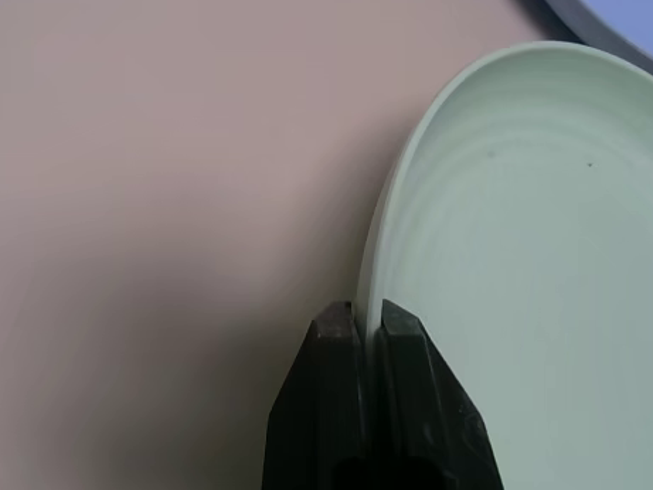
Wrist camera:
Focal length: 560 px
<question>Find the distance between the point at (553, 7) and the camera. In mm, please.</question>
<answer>230 mm or so.</answer>
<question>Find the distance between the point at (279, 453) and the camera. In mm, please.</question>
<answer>77 mm or so.</answer>
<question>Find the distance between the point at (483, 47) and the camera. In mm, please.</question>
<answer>227 mm or so.</answer>
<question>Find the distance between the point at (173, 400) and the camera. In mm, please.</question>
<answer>150 mm or so.</answer>
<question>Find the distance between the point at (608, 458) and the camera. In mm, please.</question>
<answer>153 mm or so.</answer>
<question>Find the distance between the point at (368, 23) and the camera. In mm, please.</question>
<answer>218 mm or so.</answer>
